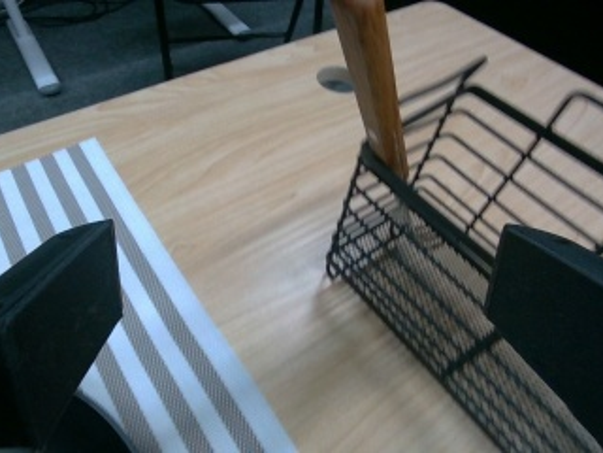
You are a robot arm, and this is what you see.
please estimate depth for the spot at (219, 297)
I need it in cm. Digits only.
26.7
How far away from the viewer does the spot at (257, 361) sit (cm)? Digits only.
24.4
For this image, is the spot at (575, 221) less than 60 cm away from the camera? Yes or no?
Yes
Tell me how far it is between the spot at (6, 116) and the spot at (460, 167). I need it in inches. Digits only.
54.1
